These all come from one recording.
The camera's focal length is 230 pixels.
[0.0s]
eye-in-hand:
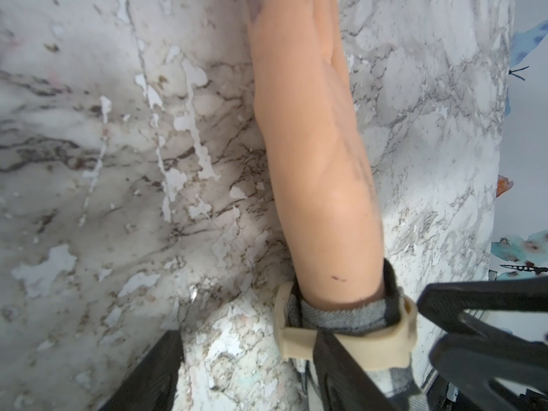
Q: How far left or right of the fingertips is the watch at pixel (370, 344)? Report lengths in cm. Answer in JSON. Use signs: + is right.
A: {"right_cm": 5.0}
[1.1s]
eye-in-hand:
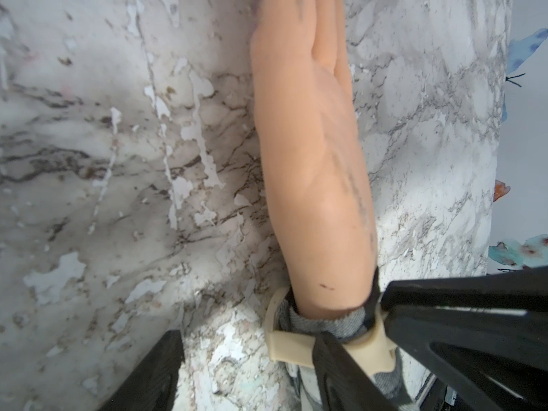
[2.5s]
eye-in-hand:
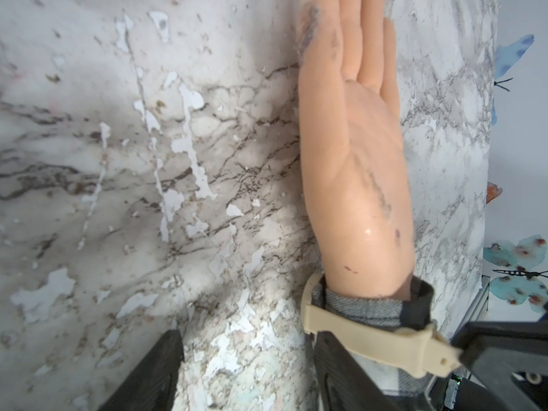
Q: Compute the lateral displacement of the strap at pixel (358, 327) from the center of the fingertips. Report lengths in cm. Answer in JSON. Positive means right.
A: {"right_cm": 5.4}
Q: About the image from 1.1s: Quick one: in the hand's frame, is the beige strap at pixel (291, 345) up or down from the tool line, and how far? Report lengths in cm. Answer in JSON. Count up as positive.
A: {"up_cm": -1.0}
